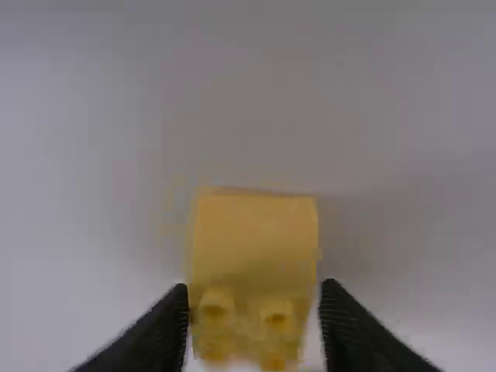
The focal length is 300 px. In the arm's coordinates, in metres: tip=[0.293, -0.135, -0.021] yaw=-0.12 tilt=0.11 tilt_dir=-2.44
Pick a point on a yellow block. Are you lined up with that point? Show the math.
Yellow block: at (255, 240)
Spot straight below the gripper: (256, 298)
Error right in the picture: about 0.001 m
Error up in the picture: about 0.027 m
Picture right, in the arm's axes = (cos(yaw), sin(yaw)) = (cos(-0.12), sin(-0.12)) = (0.993, -0.120)
Picture up, in the arm's axes = (-sin(yaw), cos(yaw)) = (0.120, 0.993)
Move = error right * picture right + error up * picture up = 0.001 * (0.993, -0.120) + 0.027 * (0.120, 0.993) = (0.004, 0.027) m
Target = tip + move = (0.293, -0.135) + (0.004, 0.027) = (0.297, -0.108) m
Length of the move = sqrt(0.004^2 + 0.027^2) = 0.027 m
Lined up (within 0.02 m)? 0.027 >= 0.02, so no
